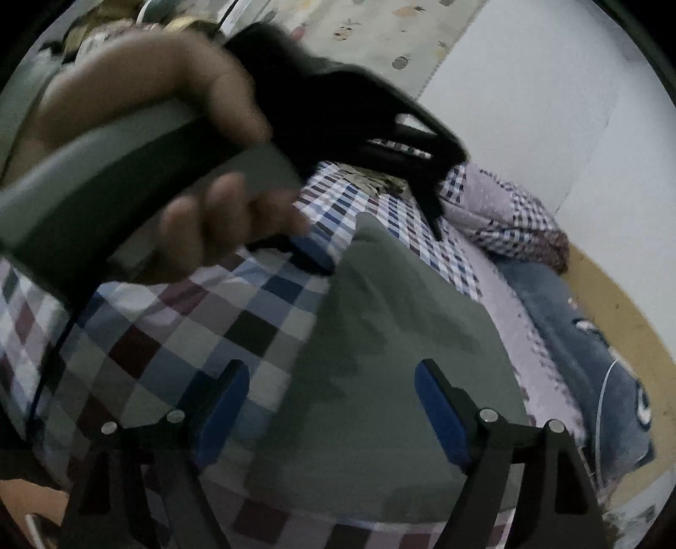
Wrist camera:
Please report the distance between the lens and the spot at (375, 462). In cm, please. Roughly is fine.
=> I'd say 12 centimetres.
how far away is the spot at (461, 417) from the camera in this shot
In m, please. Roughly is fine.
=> Its depth is about 0.07 metres.
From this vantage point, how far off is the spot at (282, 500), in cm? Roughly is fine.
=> The camera is 9 centimetres from the spot at (282, 500).
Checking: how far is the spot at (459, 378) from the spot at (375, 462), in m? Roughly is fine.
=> My estimate is 0.13 metres.
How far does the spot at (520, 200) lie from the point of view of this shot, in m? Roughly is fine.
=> The depth is 0.85 metres.
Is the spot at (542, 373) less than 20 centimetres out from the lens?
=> No.
